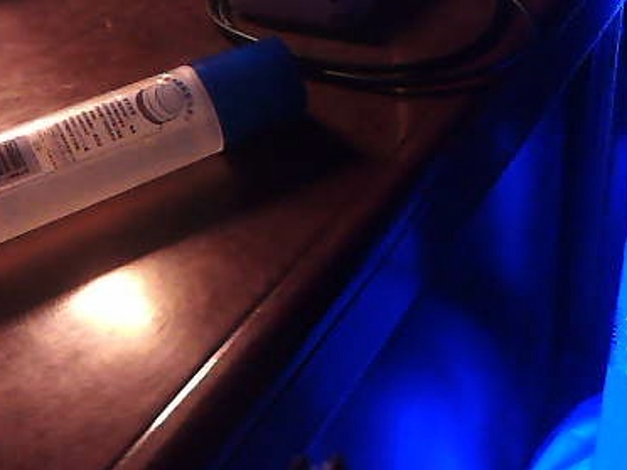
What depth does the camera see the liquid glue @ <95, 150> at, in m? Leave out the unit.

0.301

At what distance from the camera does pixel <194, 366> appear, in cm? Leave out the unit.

24.8

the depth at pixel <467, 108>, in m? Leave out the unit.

0.340

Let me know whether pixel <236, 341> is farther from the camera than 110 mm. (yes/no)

yes

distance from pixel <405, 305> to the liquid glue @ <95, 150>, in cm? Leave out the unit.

13.7

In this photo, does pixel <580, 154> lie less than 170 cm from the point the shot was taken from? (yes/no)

yes

